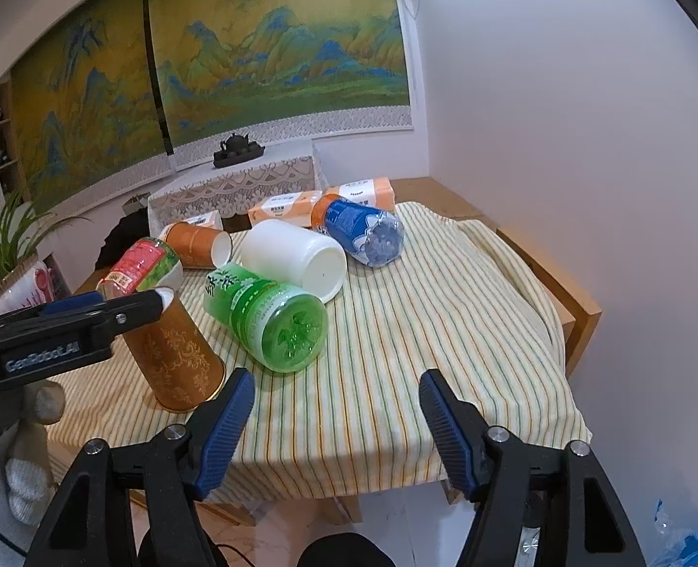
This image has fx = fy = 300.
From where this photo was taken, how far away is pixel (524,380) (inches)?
7.4 inches.
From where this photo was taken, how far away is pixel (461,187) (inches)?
55.6 inches.
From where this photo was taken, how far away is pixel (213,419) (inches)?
3.0 inches.
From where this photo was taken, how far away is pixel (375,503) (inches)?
28.1 inches.
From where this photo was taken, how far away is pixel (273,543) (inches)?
23.9 inches.
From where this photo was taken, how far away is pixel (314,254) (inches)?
10.4 inches.
